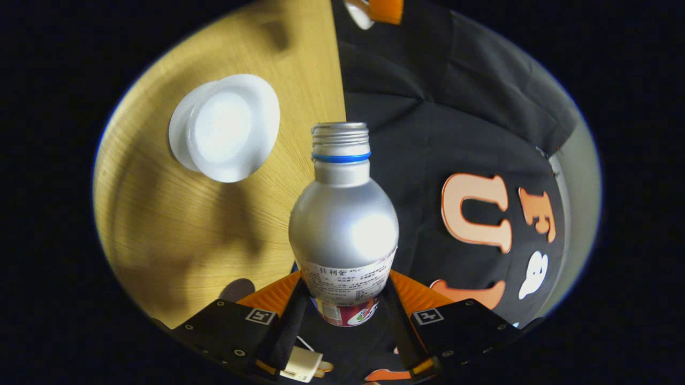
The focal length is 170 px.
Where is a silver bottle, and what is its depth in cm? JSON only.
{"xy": [343, 225], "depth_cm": 7.2}
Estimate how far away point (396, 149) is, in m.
0.52
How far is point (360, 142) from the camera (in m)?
0.07
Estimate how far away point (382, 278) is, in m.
0.09
